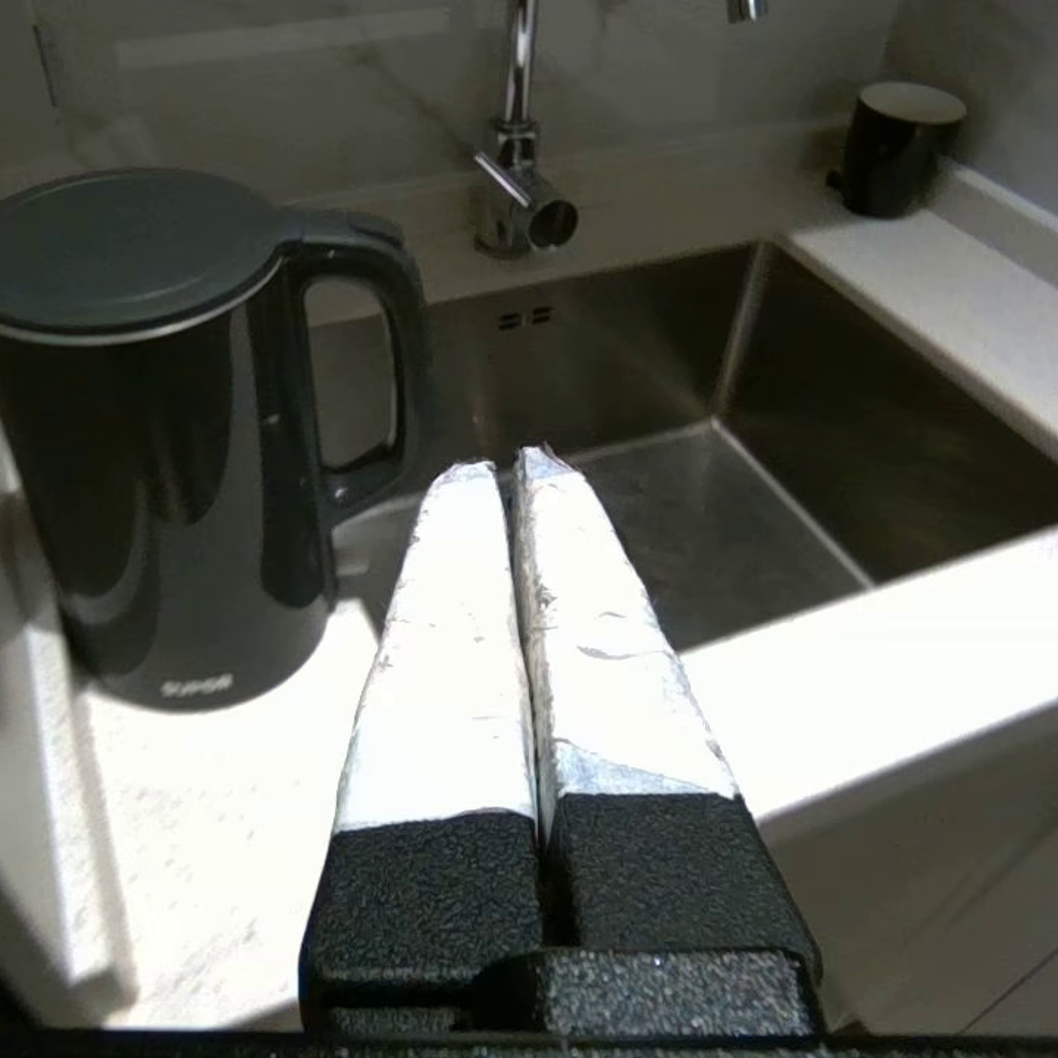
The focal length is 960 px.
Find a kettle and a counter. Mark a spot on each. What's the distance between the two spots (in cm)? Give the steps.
Kettle: at (155, 443), depth ~ 38.0 cm
Counter: at (1019, 587), depth ~ 56.9 cm
Offset in the image plane ~ 47.0 cm
Depth offset = 56.9 - 38.0 = 18.9 cm
Straight-line distance = sqrt(offset in the image plane**2 + depth offset**2) = sqrt(47.0**2 + 18.9**2) = 50.7 cm
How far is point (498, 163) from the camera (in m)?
0.791
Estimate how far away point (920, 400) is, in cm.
77.5
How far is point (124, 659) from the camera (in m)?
0.471
